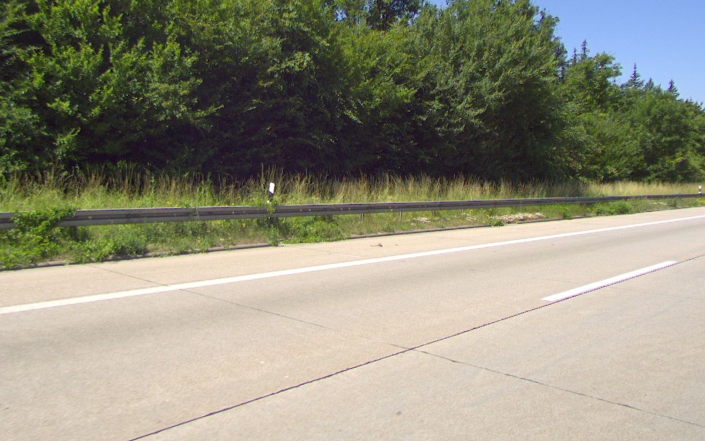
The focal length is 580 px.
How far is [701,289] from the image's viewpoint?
9134mm

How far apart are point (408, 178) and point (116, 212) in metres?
16.5

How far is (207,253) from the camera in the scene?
461 inches

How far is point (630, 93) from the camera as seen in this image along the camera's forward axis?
7091 cm

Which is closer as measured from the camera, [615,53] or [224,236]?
[224,236]

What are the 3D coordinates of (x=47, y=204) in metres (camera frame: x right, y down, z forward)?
(-6.94, -0.33, 12.45)

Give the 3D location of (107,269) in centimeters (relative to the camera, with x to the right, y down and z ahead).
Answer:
(-399, 79, 909)

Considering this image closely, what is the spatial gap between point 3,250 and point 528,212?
20981 millimetres

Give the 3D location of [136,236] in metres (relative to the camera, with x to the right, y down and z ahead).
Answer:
(-4.36, 0.32, 11.30)

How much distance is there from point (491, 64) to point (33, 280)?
24.0 metres

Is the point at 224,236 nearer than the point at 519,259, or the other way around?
the point at 519,259

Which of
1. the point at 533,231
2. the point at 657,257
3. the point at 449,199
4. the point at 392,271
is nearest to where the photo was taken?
the point at 392,271

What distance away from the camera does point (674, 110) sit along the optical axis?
2403 inches

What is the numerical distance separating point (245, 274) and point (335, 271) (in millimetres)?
1468

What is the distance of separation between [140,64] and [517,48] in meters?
18.0

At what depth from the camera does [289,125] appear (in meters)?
20.7

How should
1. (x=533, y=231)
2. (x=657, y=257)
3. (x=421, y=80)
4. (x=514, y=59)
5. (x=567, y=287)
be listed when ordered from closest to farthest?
1. (x=567, y=287)
2. (x=657, y=257)
3. (x=533, y=231)
4. (x=421, y=80)
5. (x=514, y=59)

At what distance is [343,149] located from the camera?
2357 cm

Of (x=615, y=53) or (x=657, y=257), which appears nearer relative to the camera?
(x=657, y=257)

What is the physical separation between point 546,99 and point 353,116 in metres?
14.7

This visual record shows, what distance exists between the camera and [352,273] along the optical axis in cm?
952

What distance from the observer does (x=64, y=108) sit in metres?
14.6

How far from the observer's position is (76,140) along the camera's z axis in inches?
618
